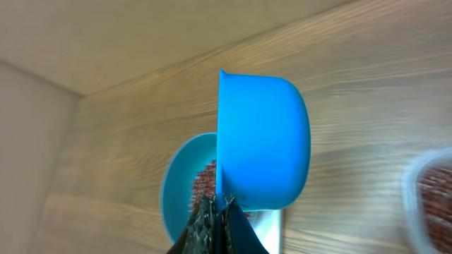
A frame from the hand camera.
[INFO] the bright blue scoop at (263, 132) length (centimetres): 7.1
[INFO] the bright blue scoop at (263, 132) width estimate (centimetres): 4.5
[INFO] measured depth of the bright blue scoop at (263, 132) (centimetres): 10.6
